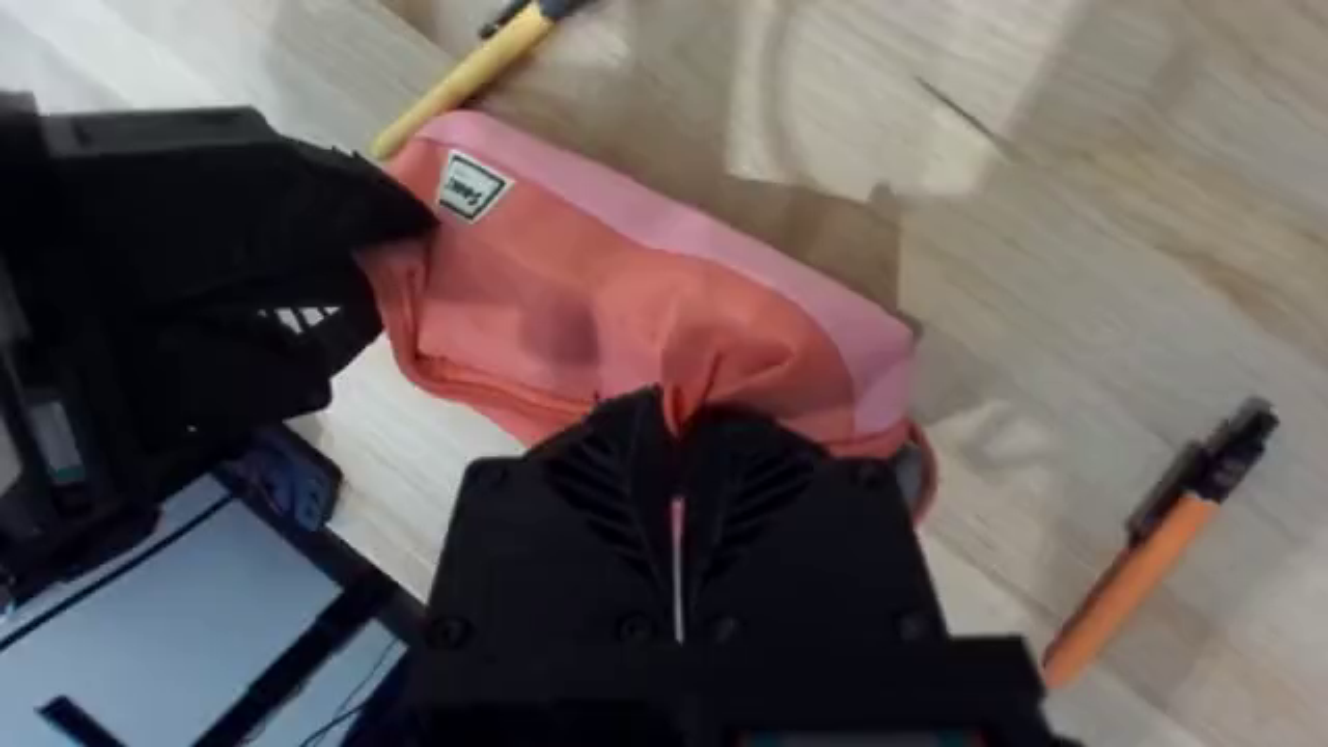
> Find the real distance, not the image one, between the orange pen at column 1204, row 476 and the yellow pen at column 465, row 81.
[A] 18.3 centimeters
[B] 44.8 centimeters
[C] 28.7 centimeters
[C] 28.7 centimeters
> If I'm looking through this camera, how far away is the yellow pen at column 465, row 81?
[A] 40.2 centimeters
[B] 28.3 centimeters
[B] 28.3 centimeters
